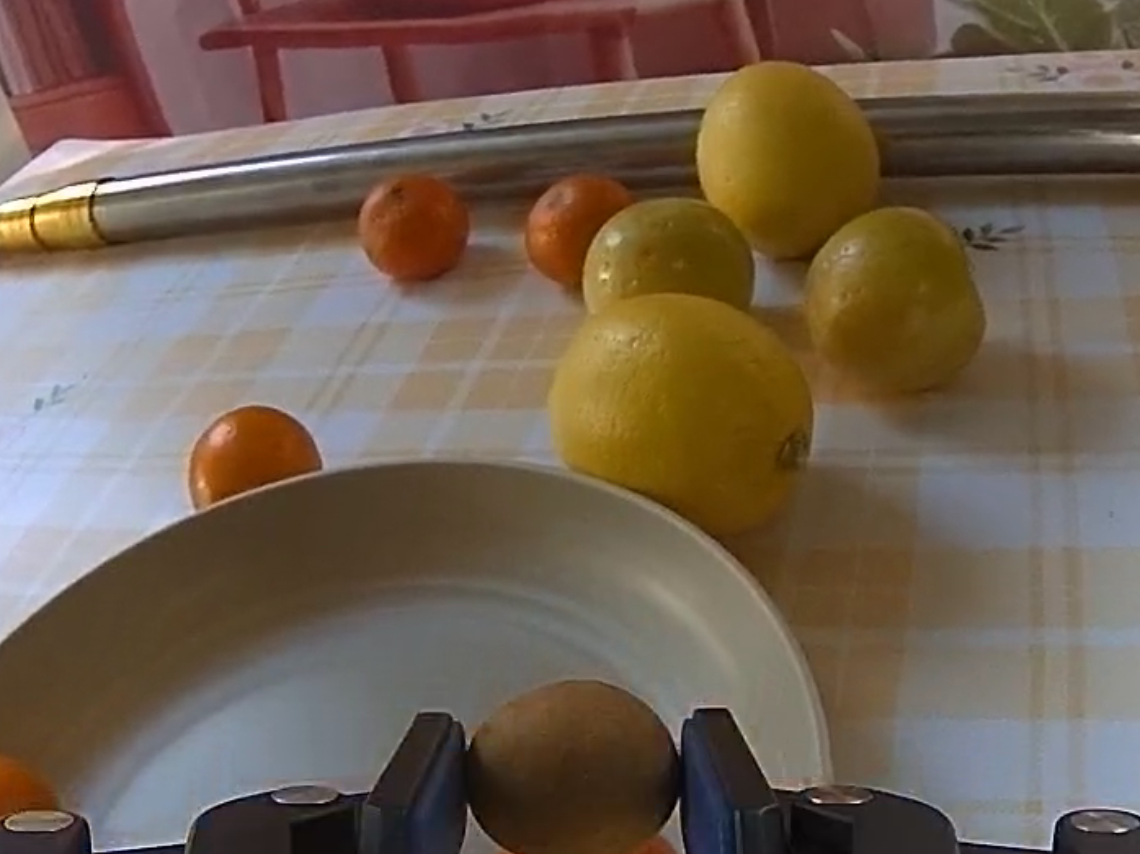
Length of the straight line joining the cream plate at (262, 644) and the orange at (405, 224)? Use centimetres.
approx. 17.6 cm
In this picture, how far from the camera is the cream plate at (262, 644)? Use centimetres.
approx. 27.9 cm
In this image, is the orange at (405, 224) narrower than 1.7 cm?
no
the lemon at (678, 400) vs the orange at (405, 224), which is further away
the orange
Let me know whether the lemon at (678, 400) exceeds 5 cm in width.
yes
